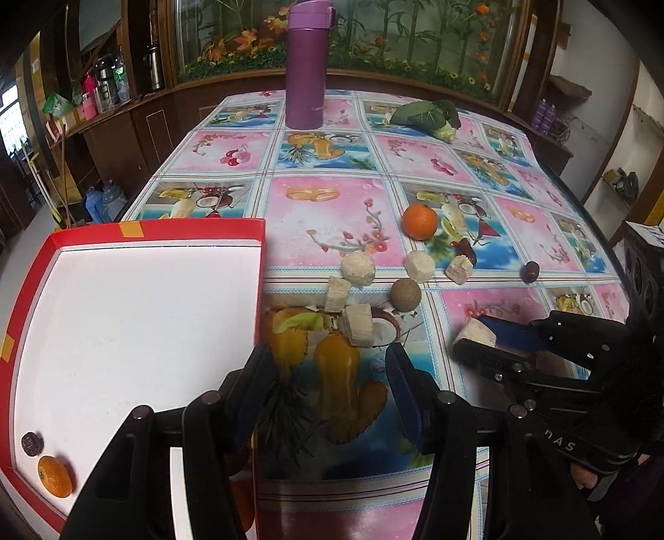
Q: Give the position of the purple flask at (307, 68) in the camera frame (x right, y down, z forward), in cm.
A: -3.1, -30.9, 27.5
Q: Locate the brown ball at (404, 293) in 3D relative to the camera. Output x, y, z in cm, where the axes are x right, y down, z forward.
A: 5.2, 0.8, 17.1
